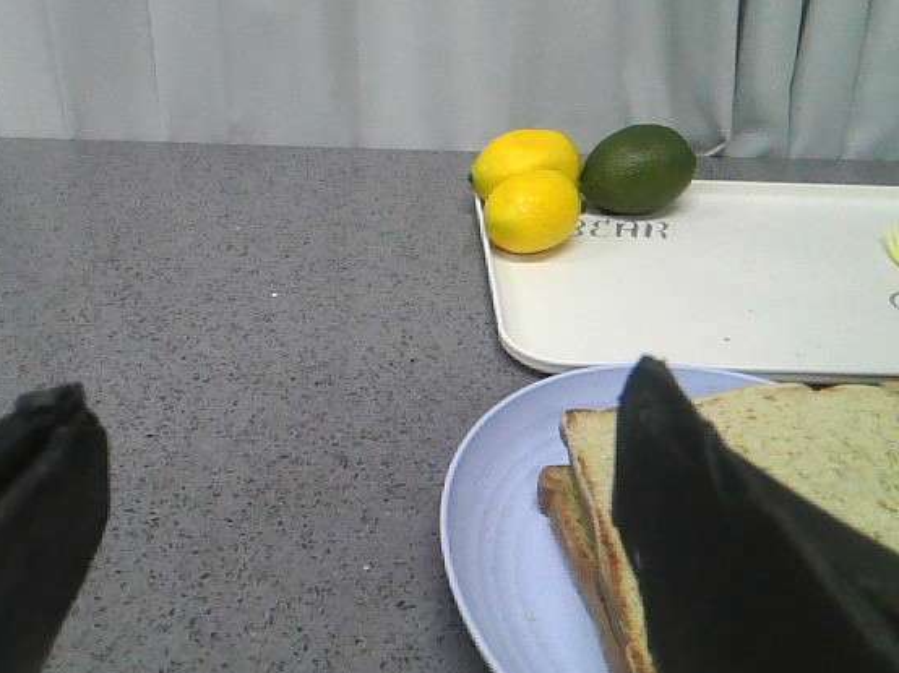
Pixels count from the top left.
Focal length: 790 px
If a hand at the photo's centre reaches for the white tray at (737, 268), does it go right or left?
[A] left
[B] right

[B]

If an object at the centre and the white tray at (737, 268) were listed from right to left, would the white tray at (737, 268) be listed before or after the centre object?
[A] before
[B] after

[A]

